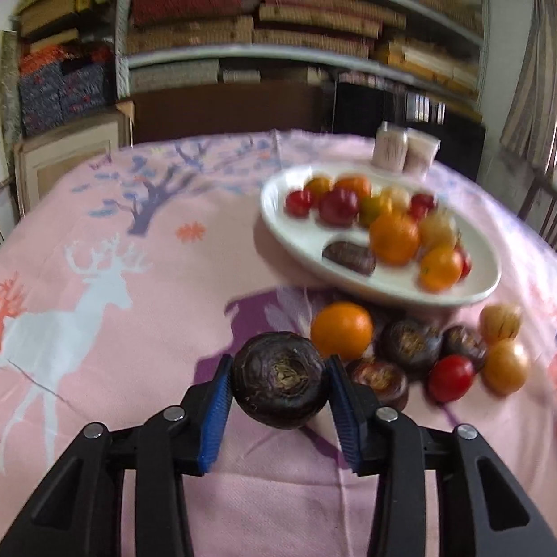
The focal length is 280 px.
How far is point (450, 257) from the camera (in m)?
0.19
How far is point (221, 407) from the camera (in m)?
0.09
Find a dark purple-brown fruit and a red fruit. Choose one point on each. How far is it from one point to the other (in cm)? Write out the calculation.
Dark purple-brown fruit: pixel (281, 380), depth: about 10.3 cm
Red fruit: pixel (450, 378), depth: about 13.3 cm
Offset in the image plane: about 10.0 cm
Depth offset = 13.3 - 10.3 = 3.0 cm
Straight-line distance = sqrt(offset in the image plane^2 + depth offset^2) = sqrt(10.0^2 + 3.0^2) = 10.4 cm
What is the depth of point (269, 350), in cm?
11.1
